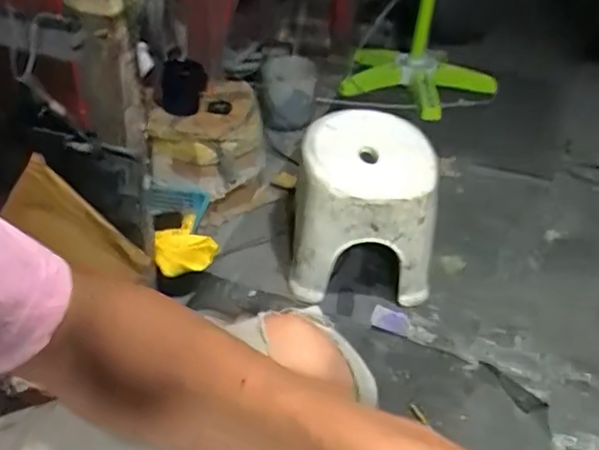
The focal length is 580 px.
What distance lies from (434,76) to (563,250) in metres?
0.762

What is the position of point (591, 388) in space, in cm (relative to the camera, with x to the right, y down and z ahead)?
(46.2, 25.9, 94.5)

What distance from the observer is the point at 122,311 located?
1.074 ft

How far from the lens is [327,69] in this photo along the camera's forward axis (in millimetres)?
2264

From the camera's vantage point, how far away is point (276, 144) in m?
1.723

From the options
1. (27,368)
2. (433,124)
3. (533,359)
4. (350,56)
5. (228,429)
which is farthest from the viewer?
(350,56)

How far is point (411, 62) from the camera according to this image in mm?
1835

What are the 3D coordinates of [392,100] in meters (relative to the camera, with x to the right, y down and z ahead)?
(0.303, -0.406, 1.908)

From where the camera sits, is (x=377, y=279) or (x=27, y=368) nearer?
(x=27, y=368)

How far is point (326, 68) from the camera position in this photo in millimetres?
2263

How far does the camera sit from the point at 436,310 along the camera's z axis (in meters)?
1.063

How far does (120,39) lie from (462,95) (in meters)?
1.367

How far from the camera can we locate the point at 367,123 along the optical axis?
1110mm

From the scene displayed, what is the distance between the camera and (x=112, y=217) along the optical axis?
0.810 metres

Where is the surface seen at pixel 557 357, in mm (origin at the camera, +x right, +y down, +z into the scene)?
(426, 220, 982)

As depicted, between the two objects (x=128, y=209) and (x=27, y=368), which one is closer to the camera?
(x=27, y=368)

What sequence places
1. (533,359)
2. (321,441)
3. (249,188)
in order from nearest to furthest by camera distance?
(321,441) < (533,359) < (249,188)

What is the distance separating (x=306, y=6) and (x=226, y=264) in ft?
5.345

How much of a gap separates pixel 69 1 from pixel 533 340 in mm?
890

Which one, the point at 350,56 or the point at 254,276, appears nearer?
the point at 254,276

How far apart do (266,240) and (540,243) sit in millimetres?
584

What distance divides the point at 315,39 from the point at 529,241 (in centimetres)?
115.3

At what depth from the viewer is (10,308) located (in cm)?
28.1
